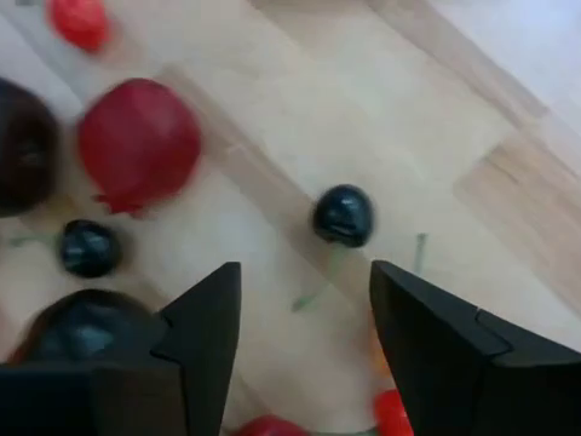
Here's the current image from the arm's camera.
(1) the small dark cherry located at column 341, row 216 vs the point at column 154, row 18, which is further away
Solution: The point at column 154, row 18
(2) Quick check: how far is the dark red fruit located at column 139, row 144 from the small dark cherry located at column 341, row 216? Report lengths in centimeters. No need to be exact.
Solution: Roughly 8 centimeters
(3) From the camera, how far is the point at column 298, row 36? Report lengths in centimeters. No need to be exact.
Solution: Roughly 18 centimeters
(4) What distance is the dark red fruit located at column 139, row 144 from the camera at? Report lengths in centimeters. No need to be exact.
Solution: Roughly 13 centimeters
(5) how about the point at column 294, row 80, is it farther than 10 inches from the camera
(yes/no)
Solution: No
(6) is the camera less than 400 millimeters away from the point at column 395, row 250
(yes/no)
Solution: Yes
